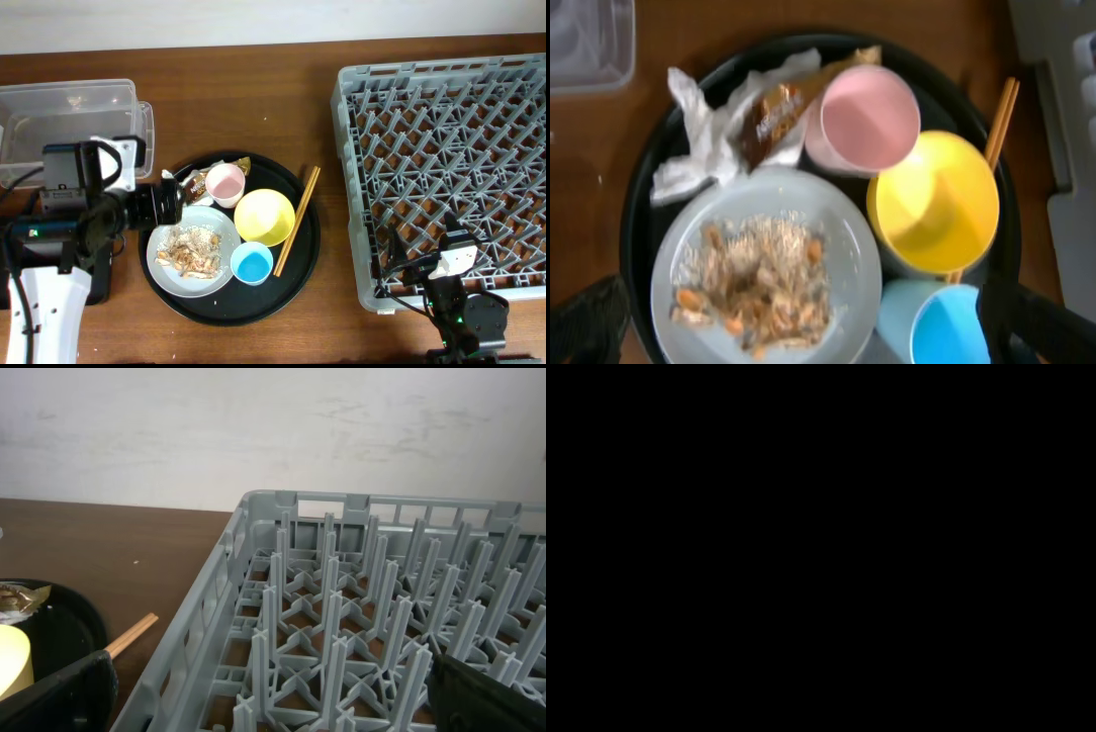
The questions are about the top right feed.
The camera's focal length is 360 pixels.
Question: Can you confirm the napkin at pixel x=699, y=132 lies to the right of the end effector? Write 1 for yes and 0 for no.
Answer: 0

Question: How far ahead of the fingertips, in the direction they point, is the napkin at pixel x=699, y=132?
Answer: 0.185 m.

